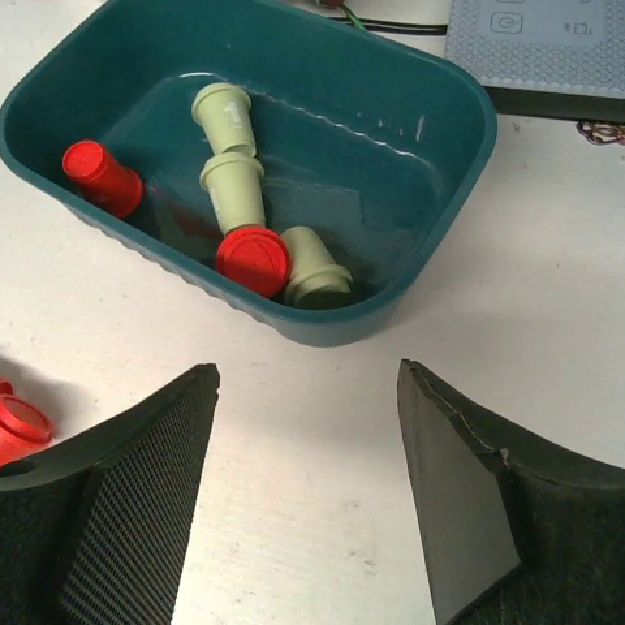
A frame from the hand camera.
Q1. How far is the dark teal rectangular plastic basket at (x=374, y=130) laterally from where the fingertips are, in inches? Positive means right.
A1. 2

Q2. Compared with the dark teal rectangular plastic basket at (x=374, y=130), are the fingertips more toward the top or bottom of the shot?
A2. bottom

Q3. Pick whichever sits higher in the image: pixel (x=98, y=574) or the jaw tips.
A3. the jaw tips

